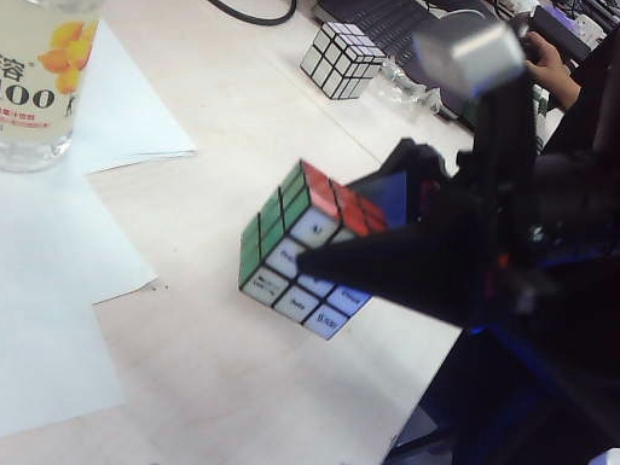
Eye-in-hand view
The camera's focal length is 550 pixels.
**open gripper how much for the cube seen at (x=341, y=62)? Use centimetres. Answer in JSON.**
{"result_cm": 7.7}

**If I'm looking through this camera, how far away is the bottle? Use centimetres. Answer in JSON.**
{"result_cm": 25.9}

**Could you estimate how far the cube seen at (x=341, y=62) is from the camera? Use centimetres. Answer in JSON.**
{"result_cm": 58.3}

